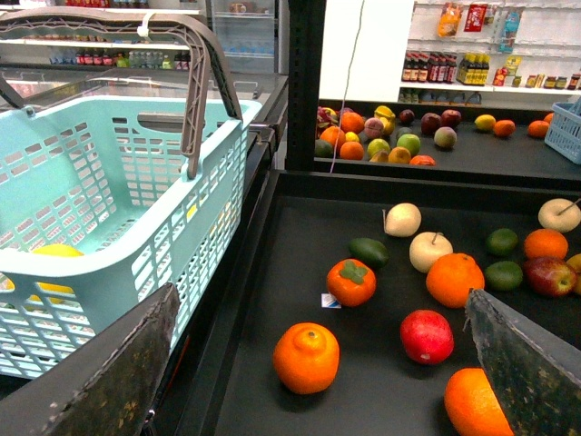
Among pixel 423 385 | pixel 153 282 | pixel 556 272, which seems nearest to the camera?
pixel 153 282

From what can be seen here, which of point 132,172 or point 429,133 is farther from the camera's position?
point 429,133

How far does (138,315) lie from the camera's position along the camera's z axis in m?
0.082

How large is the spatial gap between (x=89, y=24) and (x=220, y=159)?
15.9 cm

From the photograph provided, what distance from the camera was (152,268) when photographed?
0.275 metres

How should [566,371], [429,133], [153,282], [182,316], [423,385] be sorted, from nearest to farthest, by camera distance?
[566,371] → [153,282] → [182,316] → [423,385] → [429,133]

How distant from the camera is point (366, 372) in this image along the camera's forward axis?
54.1 centimetres

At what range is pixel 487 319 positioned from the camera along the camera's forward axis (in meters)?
0.090

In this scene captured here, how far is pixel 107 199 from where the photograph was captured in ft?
1.865

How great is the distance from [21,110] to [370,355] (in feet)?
1.911

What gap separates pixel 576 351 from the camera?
0.237ft

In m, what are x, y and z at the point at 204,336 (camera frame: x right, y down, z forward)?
(-0.110, 0.149, 0.468)

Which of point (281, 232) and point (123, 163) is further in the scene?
point (281, 232)

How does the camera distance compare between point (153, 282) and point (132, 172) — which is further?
point (132, 172)

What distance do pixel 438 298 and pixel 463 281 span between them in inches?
2.18

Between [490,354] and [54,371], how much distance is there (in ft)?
0.319

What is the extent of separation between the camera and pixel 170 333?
9.7cm

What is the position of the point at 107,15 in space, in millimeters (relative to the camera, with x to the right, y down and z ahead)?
(-151, -170, 296)

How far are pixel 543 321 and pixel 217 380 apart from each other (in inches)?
23.04

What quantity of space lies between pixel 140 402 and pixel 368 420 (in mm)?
481

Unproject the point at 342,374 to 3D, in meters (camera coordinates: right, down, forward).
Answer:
(0.079, 0.228, 0.539)

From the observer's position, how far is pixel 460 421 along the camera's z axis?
0.443 meters

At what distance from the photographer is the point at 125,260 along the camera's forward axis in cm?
21.1
